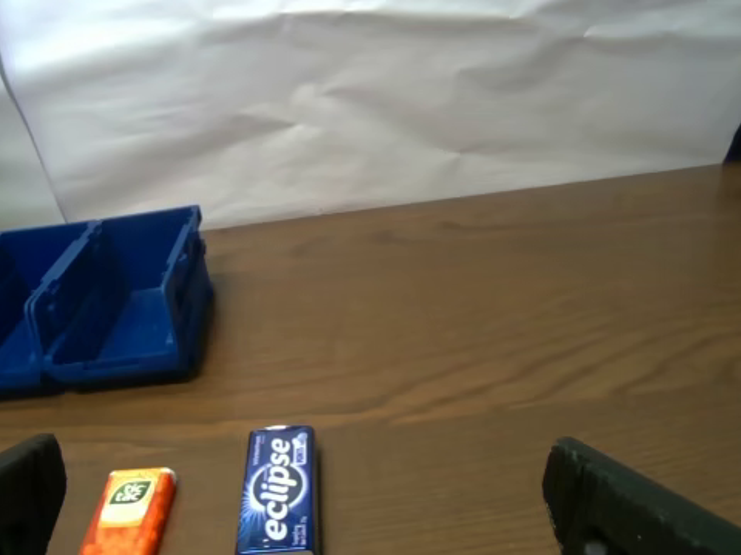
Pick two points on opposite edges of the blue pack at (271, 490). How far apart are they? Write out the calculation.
True span ≈ 3.9 cm
Endpoints: (243, 490), (317, 490)
Apparent span = 317 − 243 = 74 px
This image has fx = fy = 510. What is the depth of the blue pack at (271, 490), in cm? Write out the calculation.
Depth = focal length × true span / apparent span = 510 × 3.9 / 74 = 26.9 cm
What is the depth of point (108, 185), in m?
0.593
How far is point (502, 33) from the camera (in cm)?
52.7
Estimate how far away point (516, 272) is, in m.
0.462
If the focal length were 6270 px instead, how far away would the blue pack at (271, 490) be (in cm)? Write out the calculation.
Depth = focal length × true span / apparent span = 6270 × 3.9 / 74 = 330.4 cm
